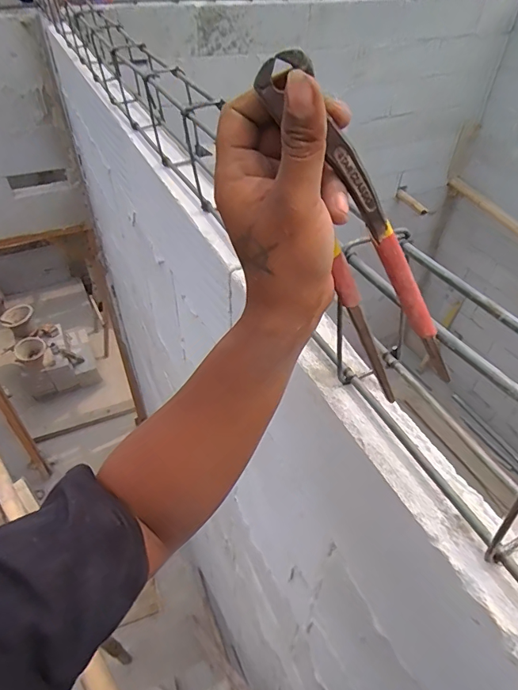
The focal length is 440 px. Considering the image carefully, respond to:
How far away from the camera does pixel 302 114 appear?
19.8 cm

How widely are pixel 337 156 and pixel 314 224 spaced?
3.9 cm

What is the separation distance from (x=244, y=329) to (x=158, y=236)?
1.05 meters

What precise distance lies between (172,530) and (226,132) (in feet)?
0.84

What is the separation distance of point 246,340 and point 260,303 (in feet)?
0.09

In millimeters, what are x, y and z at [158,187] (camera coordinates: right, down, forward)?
(-251, -394, 1110)

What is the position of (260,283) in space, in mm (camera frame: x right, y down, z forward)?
(1, -33, 239)

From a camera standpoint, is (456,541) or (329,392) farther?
(329,392)

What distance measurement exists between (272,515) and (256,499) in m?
0.05

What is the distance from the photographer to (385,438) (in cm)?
39.1

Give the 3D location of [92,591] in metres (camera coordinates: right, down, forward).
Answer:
(-0.088, 0.130, 0.233)

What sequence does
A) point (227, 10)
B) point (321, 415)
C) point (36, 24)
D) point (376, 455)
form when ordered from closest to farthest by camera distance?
1. point (376, 455)
2. point (321, 415)
3. point (36, 24)
4. point (227, 10)

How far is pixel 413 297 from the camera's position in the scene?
0.869 ft

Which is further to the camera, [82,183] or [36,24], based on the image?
[82,183]

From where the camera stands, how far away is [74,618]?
0.728ft

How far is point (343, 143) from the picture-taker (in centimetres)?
22.3

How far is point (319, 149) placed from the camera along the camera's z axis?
0.692ft

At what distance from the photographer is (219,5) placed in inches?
85.97

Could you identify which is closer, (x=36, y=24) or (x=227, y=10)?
(x=36, y=24)

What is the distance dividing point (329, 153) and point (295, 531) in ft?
2.80

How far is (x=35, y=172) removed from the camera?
2.53 m

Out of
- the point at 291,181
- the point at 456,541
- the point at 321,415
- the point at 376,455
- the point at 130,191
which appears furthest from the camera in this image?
the point at 130,191

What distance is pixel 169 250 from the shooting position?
1.27m
